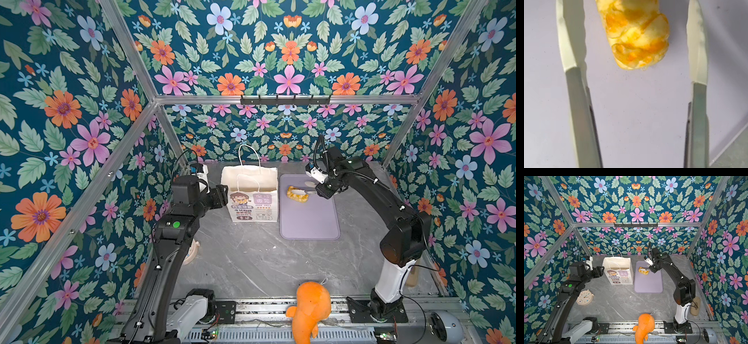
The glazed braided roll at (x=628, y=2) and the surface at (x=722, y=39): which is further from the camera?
The surface at (x=722, y=39).
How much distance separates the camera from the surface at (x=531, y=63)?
0.247 metres.
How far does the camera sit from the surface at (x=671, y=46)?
0.268 metres.
